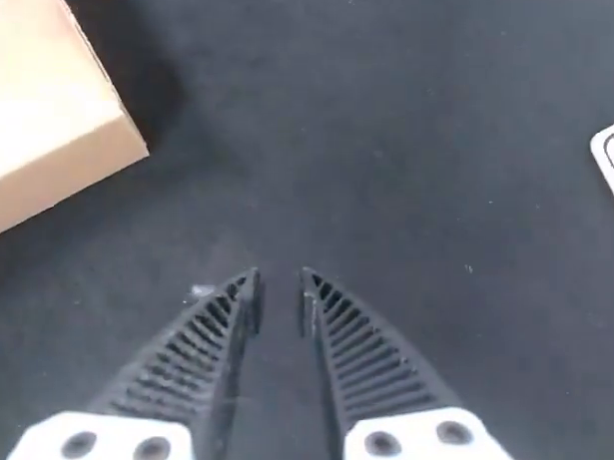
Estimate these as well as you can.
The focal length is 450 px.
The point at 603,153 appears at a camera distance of 25.1 cm.
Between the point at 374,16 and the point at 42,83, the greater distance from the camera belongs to the point at 374,16.
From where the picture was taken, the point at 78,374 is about 20.7 cm away.
